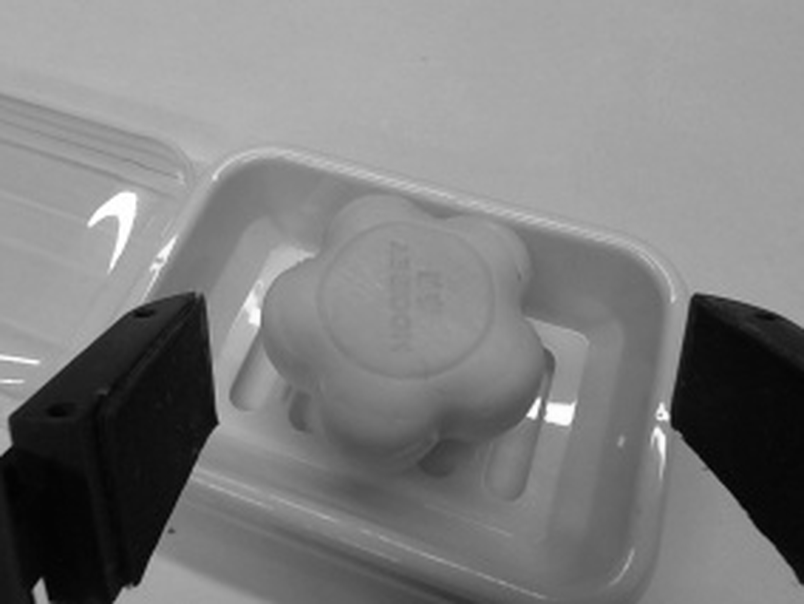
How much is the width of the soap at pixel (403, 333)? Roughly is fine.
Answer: 6cm, roughly.
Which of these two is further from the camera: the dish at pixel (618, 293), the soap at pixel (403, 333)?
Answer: The dish is deeper.
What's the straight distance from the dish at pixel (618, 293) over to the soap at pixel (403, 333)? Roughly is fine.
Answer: I get 6cm.
